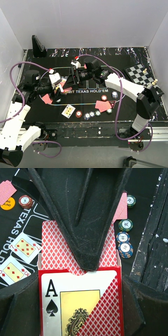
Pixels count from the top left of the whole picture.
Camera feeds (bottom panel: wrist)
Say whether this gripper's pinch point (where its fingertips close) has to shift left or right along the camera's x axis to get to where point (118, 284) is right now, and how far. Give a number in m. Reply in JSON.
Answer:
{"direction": "right", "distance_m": 0.030}

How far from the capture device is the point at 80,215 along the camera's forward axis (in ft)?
0.312

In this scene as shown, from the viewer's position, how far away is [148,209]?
443 millimetres

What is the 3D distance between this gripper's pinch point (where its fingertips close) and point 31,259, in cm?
29.3

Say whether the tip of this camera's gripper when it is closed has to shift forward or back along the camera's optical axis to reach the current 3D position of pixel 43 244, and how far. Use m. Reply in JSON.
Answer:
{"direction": "back", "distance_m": 0.036}

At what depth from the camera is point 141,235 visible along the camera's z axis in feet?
1.378

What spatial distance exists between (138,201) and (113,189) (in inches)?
16.02

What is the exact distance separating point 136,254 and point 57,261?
0.346m

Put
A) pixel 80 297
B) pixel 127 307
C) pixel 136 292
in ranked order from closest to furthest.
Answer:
pixel 127 307
pixel 136 292
pixel 80 297

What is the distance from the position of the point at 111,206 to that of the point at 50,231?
5.5 cm

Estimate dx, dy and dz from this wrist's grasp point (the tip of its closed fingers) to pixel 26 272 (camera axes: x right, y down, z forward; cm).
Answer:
(-16.3, 3.8, 24.1)

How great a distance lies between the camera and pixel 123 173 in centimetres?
8.6

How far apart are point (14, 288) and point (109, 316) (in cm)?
6.7

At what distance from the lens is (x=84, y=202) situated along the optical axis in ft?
0.310

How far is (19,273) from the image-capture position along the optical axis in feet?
1.276

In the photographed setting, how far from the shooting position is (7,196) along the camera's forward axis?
0.454 m

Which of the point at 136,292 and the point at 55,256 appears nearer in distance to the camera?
the point at 136,292

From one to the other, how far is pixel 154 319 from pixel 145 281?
395mm

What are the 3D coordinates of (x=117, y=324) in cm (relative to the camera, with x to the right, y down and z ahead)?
(0.8, 1.7, 3.1)

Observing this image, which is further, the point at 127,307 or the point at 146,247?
the point at 146,247

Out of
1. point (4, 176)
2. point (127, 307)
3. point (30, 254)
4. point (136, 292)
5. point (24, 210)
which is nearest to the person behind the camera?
point (127, 307)

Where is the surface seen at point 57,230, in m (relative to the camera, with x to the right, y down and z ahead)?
(-0.022, -0.019, 0.118)

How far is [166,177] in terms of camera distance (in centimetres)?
47.9

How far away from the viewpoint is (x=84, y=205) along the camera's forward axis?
0.311ft

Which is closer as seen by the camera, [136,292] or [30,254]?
[136,292]

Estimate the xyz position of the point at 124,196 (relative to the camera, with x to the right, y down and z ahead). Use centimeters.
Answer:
(12.8, -17.7, 43.5)

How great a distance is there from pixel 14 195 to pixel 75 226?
462mm
